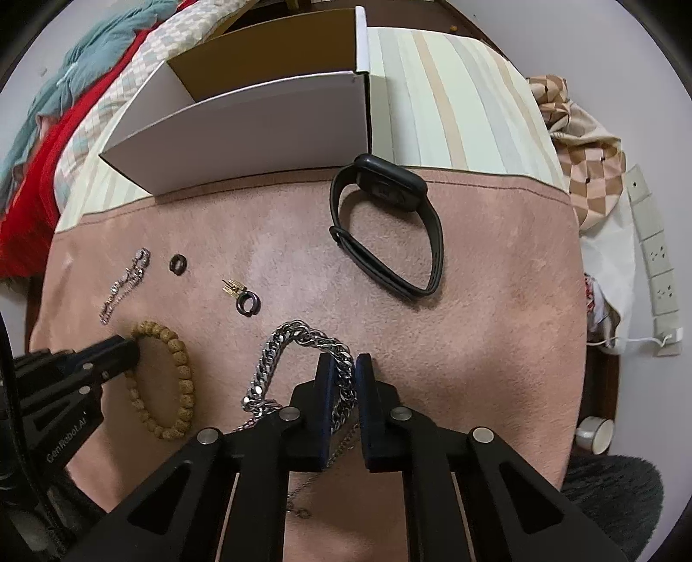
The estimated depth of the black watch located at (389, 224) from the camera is 5.6 inches.
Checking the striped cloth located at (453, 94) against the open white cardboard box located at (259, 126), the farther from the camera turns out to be the striped cloth.
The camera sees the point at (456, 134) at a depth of 5.9 inches.
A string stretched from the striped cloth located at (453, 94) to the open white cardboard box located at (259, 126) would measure 6.2 inches.
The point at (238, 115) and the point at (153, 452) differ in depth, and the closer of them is the point at (238, 115).
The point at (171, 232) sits 6.2 inches from the camera.
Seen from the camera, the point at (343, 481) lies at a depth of 4.6 inches.
